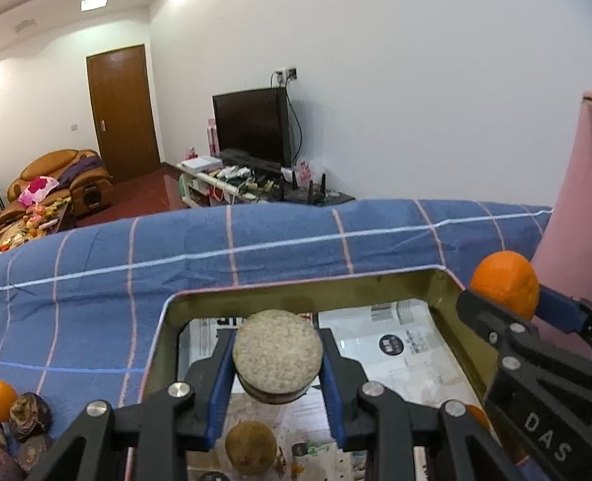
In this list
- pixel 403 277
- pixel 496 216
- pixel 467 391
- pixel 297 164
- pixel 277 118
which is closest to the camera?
pixel 467 391

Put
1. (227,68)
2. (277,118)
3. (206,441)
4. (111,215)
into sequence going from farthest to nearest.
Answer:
(111,215)
(227,68)
(277,118)
(206,441)

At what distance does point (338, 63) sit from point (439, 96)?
51.5cm

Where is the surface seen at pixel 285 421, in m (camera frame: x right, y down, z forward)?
(-0.004, 0.102, 0.134)

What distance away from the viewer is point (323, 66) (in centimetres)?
117.9

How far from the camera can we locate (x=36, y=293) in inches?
7.16

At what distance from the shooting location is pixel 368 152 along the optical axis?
46.84 inches

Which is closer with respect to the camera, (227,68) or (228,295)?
(228,295)

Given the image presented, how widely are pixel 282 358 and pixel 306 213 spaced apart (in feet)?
0.514

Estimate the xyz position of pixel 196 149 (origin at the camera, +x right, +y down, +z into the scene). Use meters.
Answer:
(-1.031, -0.977, 2.710)

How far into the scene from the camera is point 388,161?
112.6 centimetres

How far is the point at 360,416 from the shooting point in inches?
2.59

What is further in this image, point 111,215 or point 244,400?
point 111,215

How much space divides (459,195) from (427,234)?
2.834 ft

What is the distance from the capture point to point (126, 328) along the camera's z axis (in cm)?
18.5

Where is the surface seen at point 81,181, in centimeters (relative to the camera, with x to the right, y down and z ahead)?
(-224.6, -69.8, 228.3)

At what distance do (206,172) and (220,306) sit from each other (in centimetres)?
182.4

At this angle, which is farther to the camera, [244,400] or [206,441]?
[244,400]

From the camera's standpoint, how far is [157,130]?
11.775 ft

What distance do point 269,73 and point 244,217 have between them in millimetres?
1612

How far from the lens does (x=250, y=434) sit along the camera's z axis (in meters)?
0.107

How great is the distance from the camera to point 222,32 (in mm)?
1660

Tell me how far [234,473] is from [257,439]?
0.100 ft
